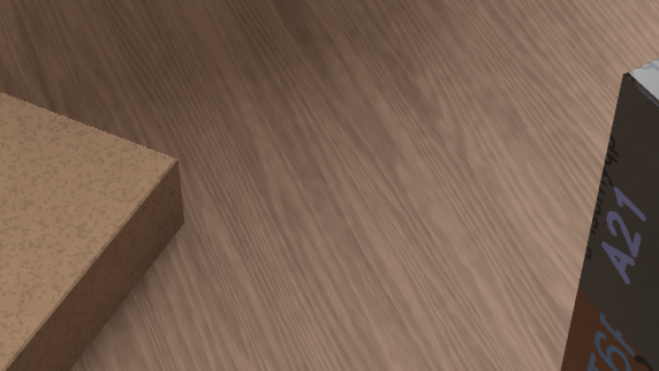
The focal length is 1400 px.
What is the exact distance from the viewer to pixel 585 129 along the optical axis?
592 millimetres

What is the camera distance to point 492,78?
61.4cm

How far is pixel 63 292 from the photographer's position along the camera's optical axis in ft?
1.59

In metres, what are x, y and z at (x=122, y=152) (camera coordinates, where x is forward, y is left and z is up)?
(0.530, 0.078, 0.012)

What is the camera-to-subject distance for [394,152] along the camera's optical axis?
1.912 ft

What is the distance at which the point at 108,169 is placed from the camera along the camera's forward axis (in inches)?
20.62

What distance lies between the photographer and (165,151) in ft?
1.91

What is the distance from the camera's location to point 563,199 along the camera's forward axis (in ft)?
1.85

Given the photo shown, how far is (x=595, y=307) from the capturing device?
381mm

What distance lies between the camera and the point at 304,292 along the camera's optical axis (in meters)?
0.53
